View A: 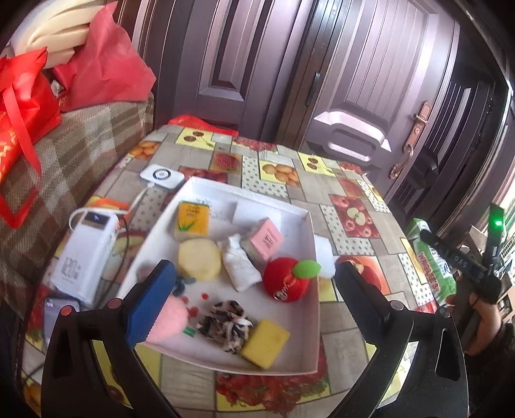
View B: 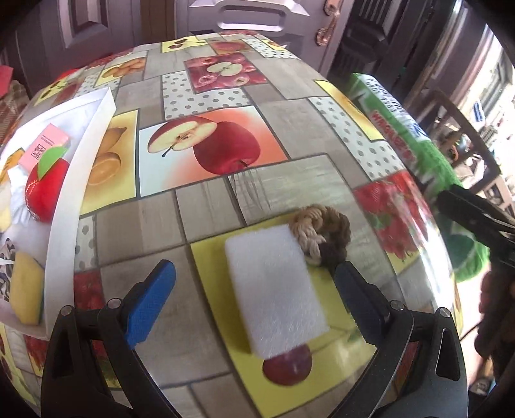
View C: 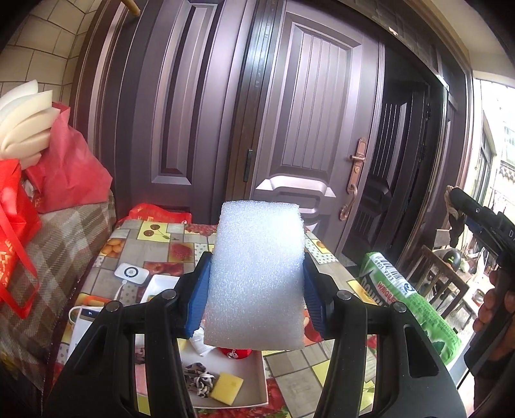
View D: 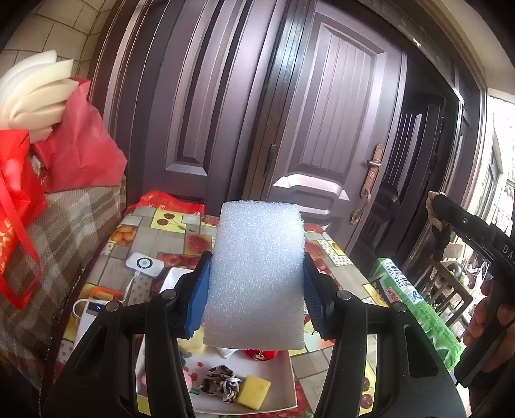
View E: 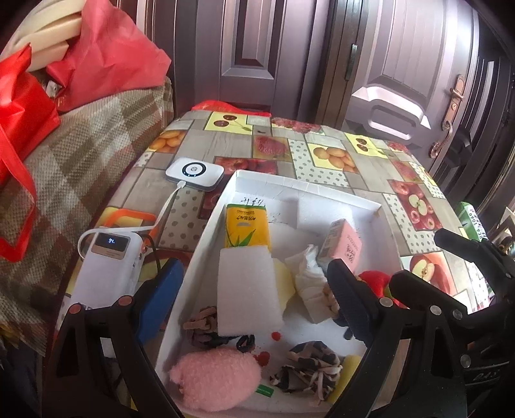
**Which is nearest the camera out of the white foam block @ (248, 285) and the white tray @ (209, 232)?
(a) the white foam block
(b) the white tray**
(a) the white foam block

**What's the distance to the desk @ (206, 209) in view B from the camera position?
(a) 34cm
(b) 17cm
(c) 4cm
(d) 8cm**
(b) 17cm

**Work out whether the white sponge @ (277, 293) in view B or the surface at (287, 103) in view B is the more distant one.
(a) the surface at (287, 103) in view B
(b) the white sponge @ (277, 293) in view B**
(a) the surface at (287, 103) in view B

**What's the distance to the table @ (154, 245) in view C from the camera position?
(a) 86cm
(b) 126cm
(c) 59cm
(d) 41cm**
(c) 59cm

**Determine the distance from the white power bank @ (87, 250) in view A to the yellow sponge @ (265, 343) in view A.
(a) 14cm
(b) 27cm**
(b) 27cm

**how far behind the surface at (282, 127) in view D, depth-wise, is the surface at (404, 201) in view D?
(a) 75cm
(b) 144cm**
(a) 75cm

